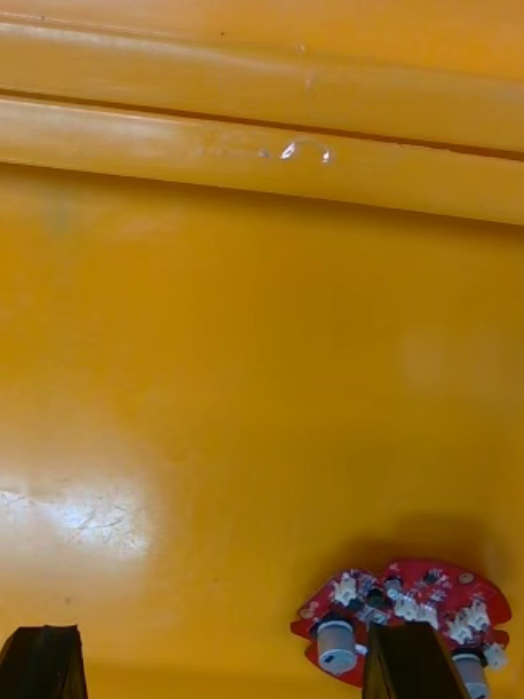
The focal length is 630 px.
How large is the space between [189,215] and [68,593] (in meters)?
0.176

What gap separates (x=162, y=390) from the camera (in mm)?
241

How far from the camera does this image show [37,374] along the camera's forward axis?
0.235m

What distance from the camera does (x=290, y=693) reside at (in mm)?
304

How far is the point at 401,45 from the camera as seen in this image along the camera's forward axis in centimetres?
20.3

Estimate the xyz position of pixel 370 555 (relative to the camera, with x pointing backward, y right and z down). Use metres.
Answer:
(-0.276, 0.047, 0.089)

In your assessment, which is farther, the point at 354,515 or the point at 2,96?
the point at 354,515

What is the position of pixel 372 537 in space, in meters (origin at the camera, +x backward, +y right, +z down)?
(-0.273, 0.047, 0.081)

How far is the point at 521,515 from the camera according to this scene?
27.3 cm

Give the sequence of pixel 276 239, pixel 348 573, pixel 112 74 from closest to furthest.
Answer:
1. pixel 112 74
2. pixel 276 239
3. pixel 348 573

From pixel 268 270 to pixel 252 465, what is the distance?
8.1cm

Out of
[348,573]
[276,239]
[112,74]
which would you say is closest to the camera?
[112,74]

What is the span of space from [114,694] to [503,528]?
19.8 centimetres

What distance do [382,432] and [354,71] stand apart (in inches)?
5.84

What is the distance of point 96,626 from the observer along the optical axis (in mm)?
282

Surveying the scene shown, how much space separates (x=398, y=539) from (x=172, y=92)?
0.682 feet

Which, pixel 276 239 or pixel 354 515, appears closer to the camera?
pixel 276 239

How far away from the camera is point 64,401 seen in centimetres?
24.0

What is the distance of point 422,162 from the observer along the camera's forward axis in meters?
0.153

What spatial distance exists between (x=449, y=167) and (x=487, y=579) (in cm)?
20.4

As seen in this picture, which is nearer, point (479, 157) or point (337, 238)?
point (479, 157)

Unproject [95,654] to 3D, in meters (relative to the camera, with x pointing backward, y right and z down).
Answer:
(-0.289, -0.078, 0.142)

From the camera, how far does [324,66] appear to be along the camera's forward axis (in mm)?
144
